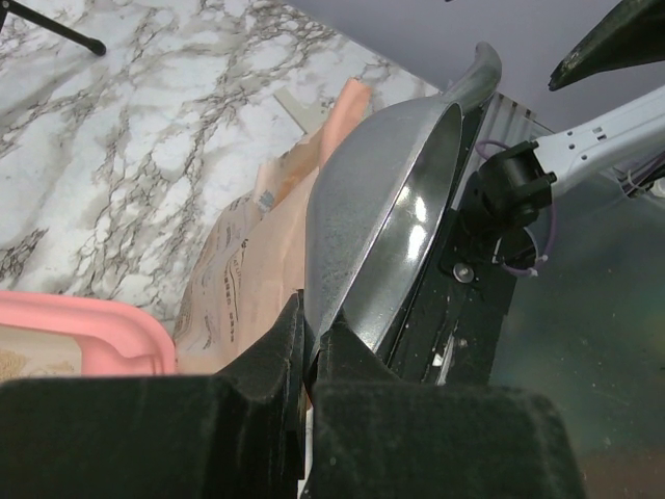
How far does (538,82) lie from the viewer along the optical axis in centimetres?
70.2

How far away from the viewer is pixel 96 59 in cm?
56.1

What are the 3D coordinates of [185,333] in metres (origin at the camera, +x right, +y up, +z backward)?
(-0.130, -0.068, -0.352)

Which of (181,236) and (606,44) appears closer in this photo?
(606,44)

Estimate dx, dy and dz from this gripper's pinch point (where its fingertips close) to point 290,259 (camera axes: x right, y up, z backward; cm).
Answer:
(-1.6, 1.6, -5.6)

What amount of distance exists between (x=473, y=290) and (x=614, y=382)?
0.745 feet

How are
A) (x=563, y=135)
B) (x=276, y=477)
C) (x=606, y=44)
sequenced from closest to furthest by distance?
(x=276, y=477)
(x=606, y=44)
(x=563, y=135)

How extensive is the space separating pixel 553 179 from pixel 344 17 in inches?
20.17

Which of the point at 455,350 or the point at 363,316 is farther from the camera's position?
the point at 455,350

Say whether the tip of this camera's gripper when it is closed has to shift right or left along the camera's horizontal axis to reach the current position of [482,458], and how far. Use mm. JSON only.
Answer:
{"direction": "right", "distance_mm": 17}

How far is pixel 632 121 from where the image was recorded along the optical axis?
0.433 m

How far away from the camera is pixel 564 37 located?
63.2 cm

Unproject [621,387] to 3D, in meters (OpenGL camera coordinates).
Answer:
(0.388, -0.180, -0.545)

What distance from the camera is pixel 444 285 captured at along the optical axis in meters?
0.548

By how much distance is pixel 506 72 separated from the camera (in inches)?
28.00

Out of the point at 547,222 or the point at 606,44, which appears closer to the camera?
the point at 606,44

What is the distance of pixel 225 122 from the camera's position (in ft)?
1.877

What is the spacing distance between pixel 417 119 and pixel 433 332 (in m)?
0.412

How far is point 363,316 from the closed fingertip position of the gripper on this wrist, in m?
0.031

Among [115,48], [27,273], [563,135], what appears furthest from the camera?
[115,48]

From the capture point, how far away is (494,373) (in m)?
0.506

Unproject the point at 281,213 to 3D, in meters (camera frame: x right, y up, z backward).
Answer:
(-0.031, 0.024, -0.235)

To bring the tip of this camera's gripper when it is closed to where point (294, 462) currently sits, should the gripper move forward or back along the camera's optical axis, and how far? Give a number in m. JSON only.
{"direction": "back", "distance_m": 0.076}

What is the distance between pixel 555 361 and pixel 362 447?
59.7cm

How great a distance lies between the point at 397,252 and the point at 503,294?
1.392 feet

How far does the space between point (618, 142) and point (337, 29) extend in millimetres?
547

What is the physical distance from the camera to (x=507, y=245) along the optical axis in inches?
23.82
